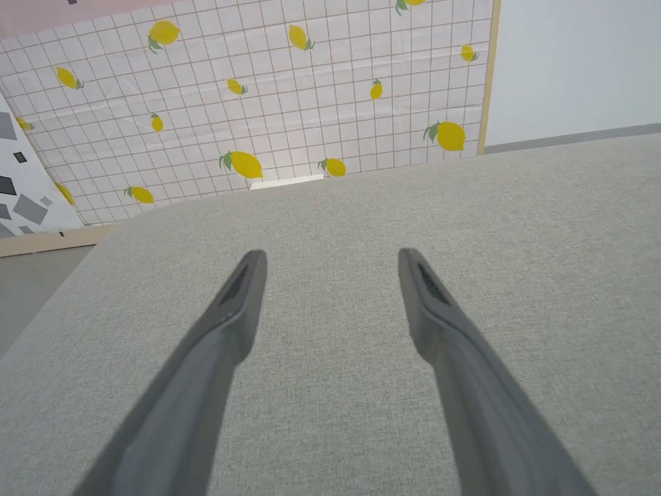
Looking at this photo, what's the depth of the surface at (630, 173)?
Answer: Roughly 37.4cm from the viewpoint.
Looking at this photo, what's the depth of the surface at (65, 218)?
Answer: 101.6cm.
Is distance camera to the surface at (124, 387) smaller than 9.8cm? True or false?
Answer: false
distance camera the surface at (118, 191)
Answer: I'd estimate 97.6cm.
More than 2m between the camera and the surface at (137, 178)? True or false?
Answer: false
